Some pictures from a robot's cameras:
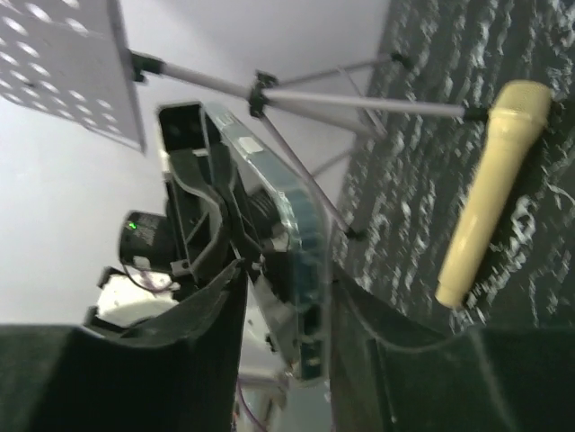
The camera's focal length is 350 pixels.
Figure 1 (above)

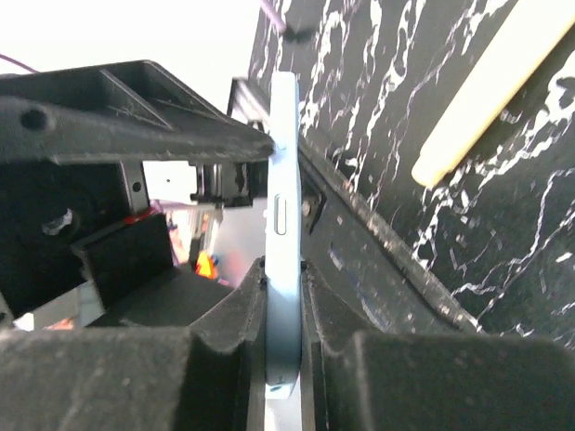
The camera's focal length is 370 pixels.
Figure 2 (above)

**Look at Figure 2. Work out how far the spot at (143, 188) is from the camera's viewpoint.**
20.0 centimetres from the camera.

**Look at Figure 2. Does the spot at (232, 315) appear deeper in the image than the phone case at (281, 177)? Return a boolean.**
false

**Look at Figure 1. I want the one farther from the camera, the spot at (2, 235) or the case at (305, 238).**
It's the spot at (2, 235).

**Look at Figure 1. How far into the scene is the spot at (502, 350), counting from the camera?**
Somewhere near 3.3 centimetres.

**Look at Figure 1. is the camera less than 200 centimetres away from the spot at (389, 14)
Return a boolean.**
true

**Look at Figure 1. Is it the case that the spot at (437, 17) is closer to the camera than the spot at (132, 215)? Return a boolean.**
false

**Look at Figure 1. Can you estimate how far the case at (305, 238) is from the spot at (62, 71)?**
I'd say 56.6 centimetres.

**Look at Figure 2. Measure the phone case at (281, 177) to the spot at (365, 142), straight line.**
Just about 29.0 centimetres.

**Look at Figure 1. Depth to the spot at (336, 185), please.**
It's 87.9 centimetres away.

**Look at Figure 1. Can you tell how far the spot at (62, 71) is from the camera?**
The camera is 51.0 centimetres from the spot at (62, 71).

